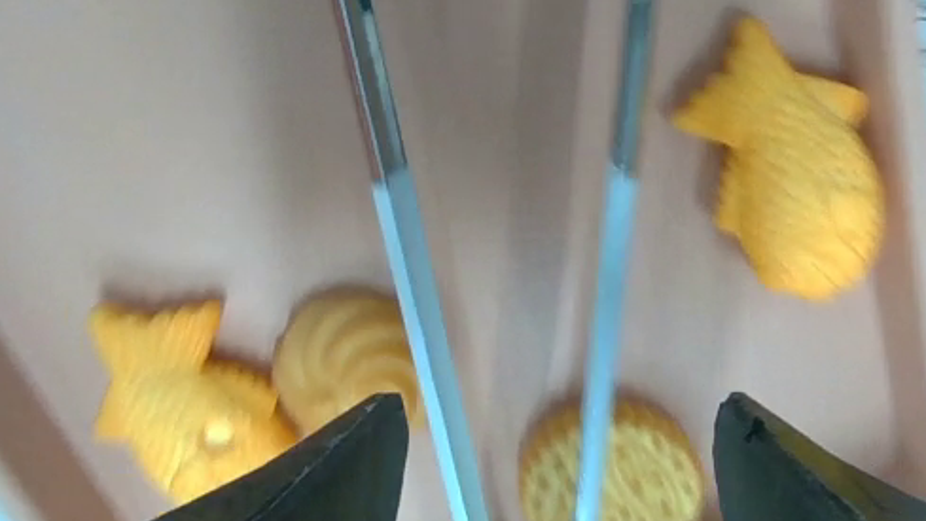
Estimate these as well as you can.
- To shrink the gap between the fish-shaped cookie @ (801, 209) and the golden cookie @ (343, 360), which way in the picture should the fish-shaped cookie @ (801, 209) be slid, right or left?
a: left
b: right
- a
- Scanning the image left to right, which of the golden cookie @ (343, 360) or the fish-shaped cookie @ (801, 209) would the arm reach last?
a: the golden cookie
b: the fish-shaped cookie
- b
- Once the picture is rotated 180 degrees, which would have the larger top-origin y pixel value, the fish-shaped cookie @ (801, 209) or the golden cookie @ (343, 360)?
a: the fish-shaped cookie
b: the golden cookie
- a
